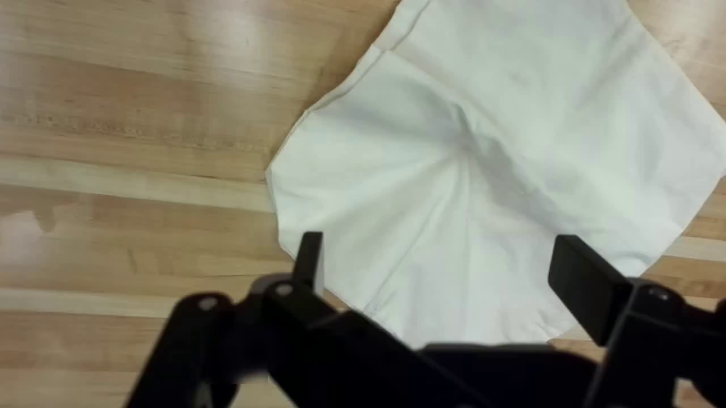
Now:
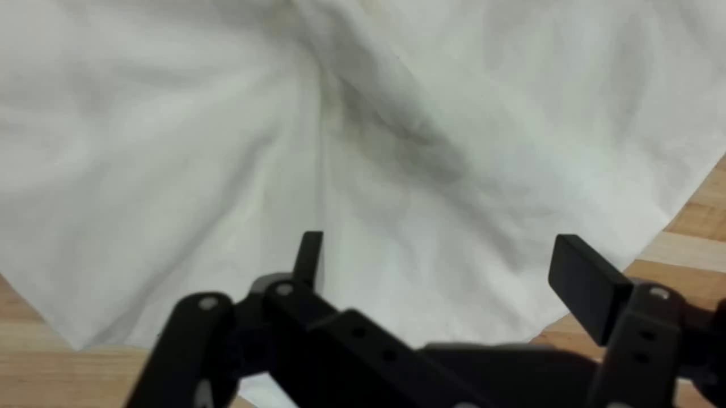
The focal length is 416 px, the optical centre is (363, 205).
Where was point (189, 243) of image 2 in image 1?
[406, 258]
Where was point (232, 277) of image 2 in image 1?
[416, 277]
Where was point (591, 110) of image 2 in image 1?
[629, 167]
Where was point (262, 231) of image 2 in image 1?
[433, 249]
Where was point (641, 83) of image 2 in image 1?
[659, 150]
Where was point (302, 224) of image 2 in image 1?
[452, 244]
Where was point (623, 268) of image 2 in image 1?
[655, 263]
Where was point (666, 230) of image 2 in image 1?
[683, 235]
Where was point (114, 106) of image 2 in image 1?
[364, 186]
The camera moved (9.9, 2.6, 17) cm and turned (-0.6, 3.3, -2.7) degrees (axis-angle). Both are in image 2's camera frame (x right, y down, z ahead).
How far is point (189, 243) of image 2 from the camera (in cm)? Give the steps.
Match in image 1: (406, 258)
Lens distortion: small
Corrected for the turn = (406, 258) rotated by (0.6, -3.3, 2.7) degrees = (379, 255)
Disparity in x = 379 − 189 = 190 px
Pixels from centre = 379 − 363 = 16 px
Depth = (focal length × move right − pixels from centre × move ahead) ÷ disparity = (416 × 9.9 − 16 × 17) ÷ 190 = (4118.4 − 272) ÷ 190 = 3846.4 ÷ 190 = 20.2 cm
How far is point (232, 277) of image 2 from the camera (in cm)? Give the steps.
Match in image 1: (416, 277)
Lens distortion: small
Corrected for the turn = (416, 277) rotated by (0.6, -3.3, 2.7) degrees = (388, 274)
Disparity in x = 388 − 232 = 156 px
Pixels from centre = 388 − 363 = 25 px
Depth = (focal length × move right − pixels from centre × move ahead) ÷ disparity = (416 × 9.9 − 25 × 17) ÷ 156 = (4118.4 − 425) ÷ 156 = 3693.4 ÷ 156 = 23.7 cm
